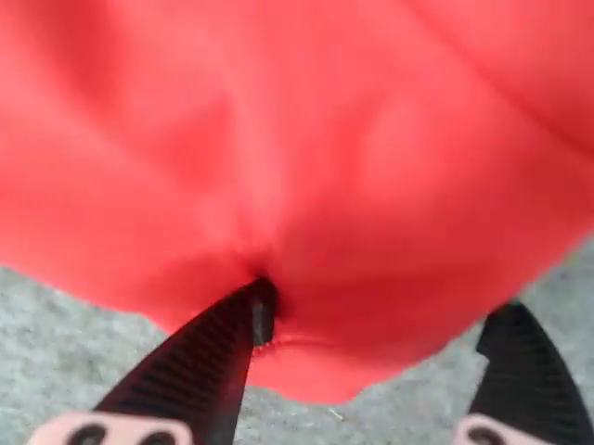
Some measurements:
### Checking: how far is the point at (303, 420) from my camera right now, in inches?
Around 5.9in.

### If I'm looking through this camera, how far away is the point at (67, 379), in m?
The camera is 0.150m from the point at (67, 379).

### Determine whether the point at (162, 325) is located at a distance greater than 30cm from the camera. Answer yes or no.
no

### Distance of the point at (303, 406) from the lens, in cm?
Roughly 14.5cm.

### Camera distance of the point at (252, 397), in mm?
Roughly 144mm from the viewpoint.

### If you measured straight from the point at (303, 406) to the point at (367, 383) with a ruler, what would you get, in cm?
I get 2.9cm.

